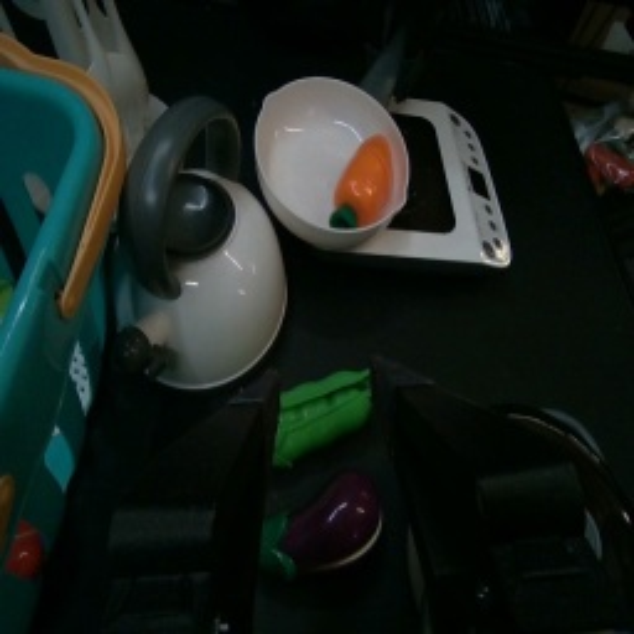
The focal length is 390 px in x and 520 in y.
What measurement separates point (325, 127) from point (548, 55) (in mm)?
391

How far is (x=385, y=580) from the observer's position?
233mm

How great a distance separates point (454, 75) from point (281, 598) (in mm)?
466

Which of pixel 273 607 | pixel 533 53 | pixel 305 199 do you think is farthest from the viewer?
pixel 533 53

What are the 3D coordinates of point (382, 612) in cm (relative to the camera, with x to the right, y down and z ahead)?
(3.8, 12.8, 22.5)

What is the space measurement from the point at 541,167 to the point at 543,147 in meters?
0.028

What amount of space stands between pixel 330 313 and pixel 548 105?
1.218ft

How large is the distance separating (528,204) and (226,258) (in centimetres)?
31.7

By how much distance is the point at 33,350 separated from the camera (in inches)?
5.20

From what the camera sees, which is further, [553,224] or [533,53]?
[533,53]

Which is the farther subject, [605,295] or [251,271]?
[605,295]

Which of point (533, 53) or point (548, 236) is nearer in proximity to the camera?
point (548, 236)

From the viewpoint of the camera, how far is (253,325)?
258 mm

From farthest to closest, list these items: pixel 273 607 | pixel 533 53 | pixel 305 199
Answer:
pixel 533 53, pixel 305 199, pixel 273 607

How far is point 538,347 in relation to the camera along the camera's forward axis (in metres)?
0.321

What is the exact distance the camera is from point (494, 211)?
348mm

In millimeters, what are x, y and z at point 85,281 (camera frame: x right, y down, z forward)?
(-94, -12, 156)

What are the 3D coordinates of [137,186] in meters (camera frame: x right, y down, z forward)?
(-0.088, -0.049, 0.188)

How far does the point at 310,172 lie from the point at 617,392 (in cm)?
28.4

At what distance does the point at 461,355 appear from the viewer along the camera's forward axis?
309 mm

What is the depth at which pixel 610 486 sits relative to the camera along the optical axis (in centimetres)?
20.9

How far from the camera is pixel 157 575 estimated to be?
69mm

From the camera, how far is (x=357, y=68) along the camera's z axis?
0.454 meters
